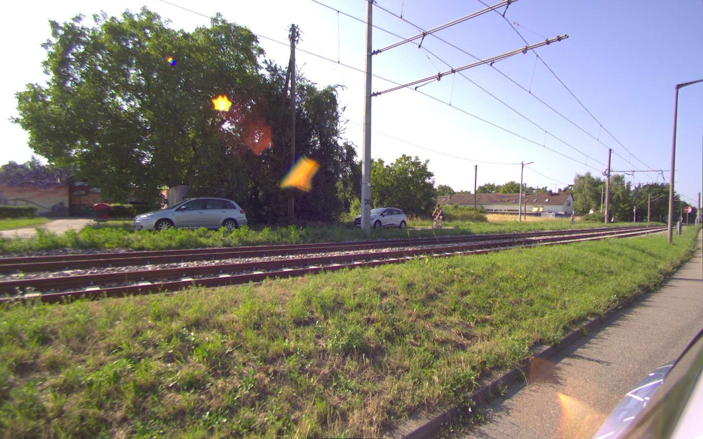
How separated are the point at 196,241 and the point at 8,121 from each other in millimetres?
17012

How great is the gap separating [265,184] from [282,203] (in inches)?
102

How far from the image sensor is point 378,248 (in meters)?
11.5

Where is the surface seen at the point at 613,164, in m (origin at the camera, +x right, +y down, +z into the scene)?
(37.34, -6.84, 50.84)

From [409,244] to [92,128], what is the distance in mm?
18885

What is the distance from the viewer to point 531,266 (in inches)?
285

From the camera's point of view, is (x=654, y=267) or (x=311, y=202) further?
(x=311, y=202)

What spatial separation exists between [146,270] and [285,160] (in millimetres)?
15264

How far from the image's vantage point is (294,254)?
31.0ft

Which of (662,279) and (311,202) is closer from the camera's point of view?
(662,279)

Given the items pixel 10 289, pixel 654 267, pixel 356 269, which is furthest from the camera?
pixel 654 267

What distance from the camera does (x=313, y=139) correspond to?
74.1ft

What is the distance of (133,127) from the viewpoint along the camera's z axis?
70.6 feet

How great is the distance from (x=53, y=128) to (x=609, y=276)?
80.8 ft

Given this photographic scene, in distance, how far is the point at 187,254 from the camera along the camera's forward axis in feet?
30.3

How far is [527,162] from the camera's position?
4656 centimetres

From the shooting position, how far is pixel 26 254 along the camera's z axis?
25.7 ft

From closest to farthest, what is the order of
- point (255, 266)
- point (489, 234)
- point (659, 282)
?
point (255, 266) < point (659, 282) < point (489, 234)

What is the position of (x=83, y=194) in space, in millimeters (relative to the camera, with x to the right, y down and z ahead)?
(-27593, -2082, 38127)

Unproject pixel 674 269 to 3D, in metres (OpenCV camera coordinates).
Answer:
(9.94, 1.57, 11.02)

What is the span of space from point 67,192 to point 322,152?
1160 inches

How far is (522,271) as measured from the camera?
260 inches
